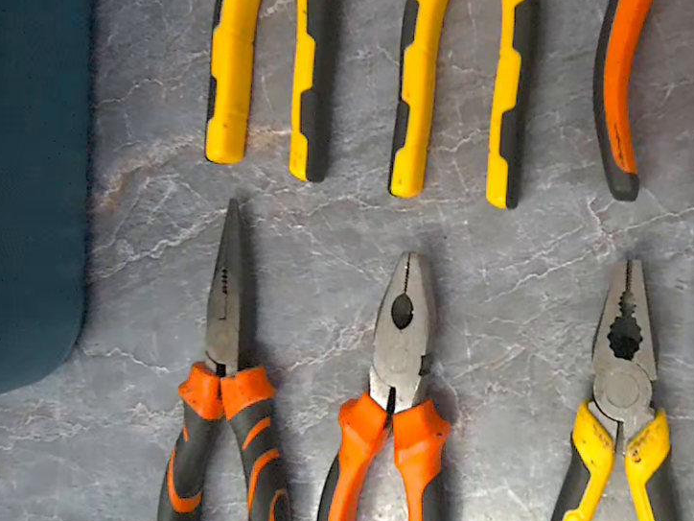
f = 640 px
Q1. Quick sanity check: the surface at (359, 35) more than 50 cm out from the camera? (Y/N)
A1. N

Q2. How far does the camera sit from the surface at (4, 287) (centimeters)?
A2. approximately 29.0 cm

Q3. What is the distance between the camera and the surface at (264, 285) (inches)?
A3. approximately 11.8 in

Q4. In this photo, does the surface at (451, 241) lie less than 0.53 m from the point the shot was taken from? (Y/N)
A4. Y

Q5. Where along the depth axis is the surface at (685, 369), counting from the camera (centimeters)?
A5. approximately 21.7 cm

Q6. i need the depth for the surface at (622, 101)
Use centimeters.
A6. approximately 21.4 cm

